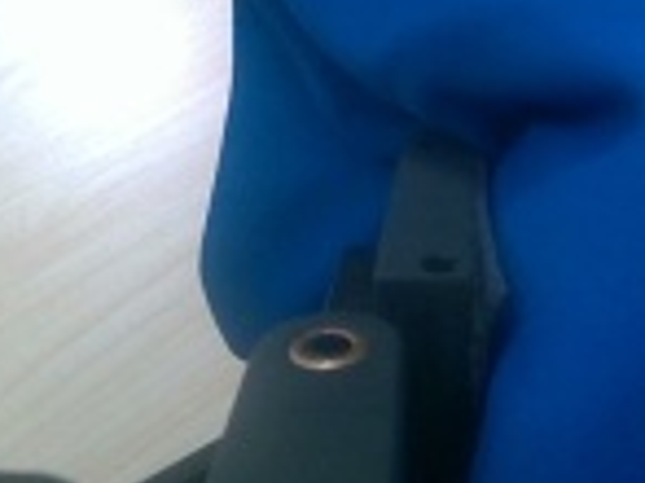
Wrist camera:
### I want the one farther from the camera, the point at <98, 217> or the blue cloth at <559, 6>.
point at <98, 217>

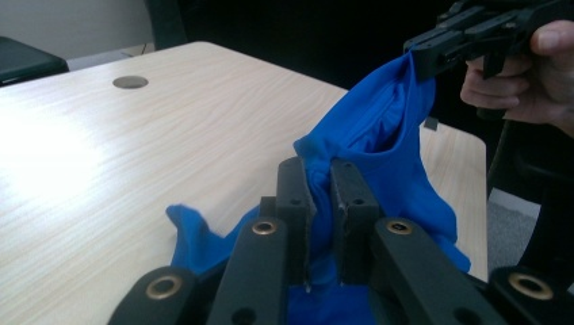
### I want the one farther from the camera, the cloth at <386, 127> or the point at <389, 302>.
cloth at <386, 127>

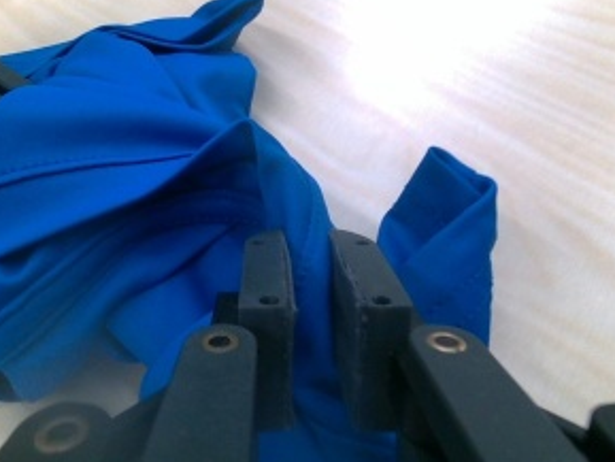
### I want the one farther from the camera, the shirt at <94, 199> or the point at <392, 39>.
point at <392, 39>

